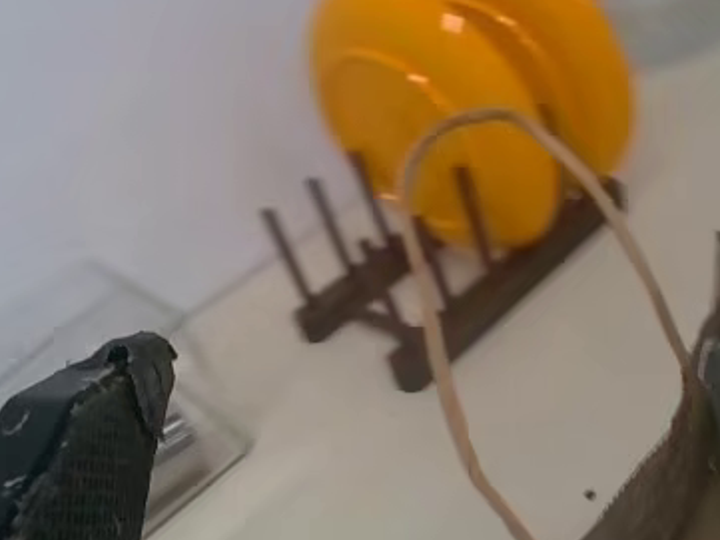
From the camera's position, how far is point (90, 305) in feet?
1.801

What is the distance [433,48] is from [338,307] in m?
0.184

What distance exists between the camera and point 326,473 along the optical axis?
1.344ft

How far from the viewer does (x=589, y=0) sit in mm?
426

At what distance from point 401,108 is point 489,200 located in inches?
2.85

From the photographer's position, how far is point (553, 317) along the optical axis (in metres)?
0.456

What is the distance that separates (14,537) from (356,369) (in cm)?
41.9

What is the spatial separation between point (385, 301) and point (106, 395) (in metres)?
0.414

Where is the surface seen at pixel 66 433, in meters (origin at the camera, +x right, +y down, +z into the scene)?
(-0.027, 0.015, 0.072)

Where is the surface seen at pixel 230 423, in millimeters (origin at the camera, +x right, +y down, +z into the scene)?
(-74, 87, 447)

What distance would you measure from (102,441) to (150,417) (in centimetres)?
1.6

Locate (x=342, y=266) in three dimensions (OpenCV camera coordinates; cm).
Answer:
(-1.3, -0.3, 54.6)

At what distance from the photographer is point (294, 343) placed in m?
0.527

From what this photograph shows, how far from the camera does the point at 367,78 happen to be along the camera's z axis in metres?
0.456

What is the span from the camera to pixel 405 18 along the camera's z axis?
406 millimetres

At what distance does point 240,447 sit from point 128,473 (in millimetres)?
363

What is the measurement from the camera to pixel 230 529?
399 millimetres

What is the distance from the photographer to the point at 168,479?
413mm
